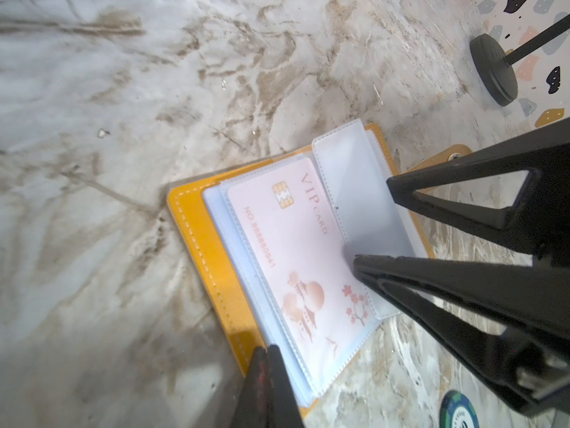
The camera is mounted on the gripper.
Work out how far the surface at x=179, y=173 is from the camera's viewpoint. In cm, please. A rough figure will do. 10 cm.
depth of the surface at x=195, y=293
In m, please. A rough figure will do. 0.09 m.
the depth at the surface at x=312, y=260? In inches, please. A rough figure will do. 5 in.
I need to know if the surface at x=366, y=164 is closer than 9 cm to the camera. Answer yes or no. No.
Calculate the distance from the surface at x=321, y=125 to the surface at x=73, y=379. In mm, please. 164 mm.
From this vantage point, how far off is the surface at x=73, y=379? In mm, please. 66 mm.
